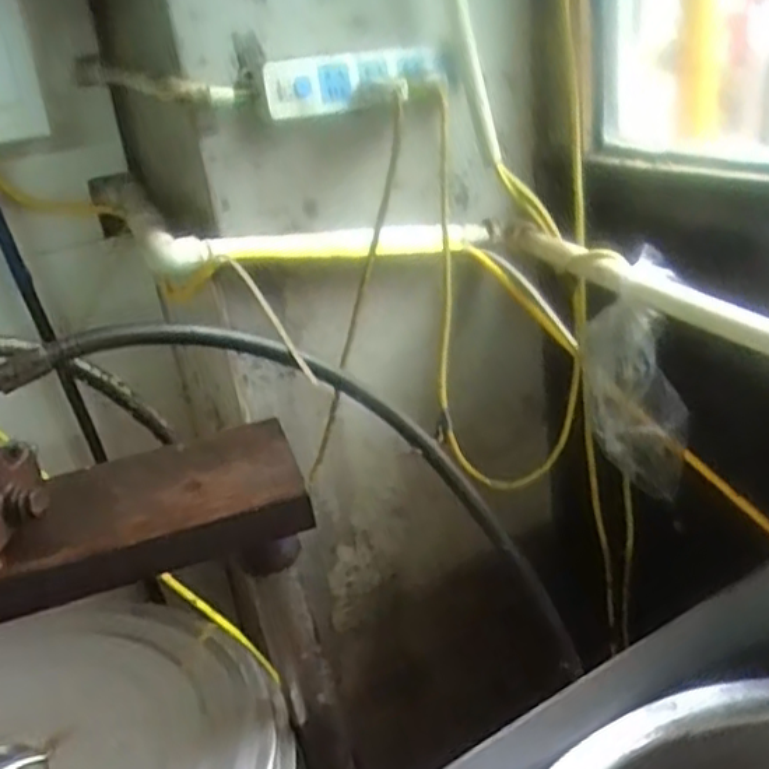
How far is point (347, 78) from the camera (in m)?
0.738
